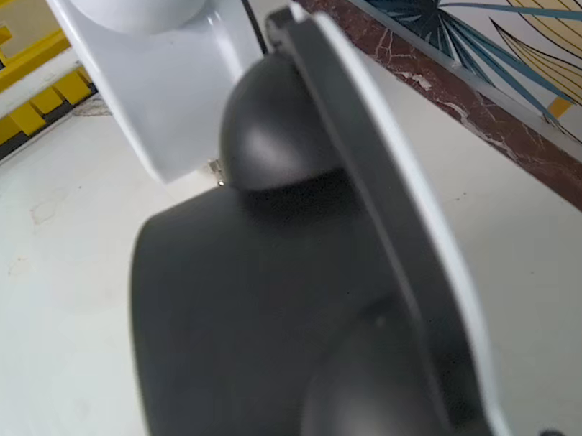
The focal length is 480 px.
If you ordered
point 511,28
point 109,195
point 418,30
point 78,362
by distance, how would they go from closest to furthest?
1. point 78,362
2. point 109,195
3. point 511,28
4. point 418,30

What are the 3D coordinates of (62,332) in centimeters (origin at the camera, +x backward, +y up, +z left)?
(-19.1, -3.6, 7.7)

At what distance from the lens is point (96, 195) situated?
0.714ft

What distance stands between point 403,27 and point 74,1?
0.65 meters

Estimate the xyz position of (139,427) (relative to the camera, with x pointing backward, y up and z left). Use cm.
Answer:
(-16.7, -6.0, 4.4)

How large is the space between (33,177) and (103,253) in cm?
5.7

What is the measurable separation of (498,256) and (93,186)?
16.5 centimetres

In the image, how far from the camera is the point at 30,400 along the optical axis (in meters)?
0.18

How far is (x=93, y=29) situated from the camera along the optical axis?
13.2 cm

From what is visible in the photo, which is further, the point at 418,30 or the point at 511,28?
the point at 418,30

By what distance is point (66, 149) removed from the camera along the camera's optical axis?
235mm

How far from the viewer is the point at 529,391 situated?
134mm

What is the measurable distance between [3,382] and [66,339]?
0.87 inches

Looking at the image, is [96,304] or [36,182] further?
[36,182]

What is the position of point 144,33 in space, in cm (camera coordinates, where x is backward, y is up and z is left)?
(-12.7, 4.3, 3.5)

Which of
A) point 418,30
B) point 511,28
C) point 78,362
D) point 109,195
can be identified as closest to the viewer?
point 78,362

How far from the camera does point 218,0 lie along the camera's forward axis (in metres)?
0.13

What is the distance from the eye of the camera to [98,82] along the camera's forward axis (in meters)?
0.14

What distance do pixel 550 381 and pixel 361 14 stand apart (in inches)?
26.53

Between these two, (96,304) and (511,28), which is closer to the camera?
(96,304)

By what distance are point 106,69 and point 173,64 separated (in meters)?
0.02

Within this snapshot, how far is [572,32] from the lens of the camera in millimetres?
450

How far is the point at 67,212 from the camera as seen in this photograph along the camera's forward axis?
0.715 feet
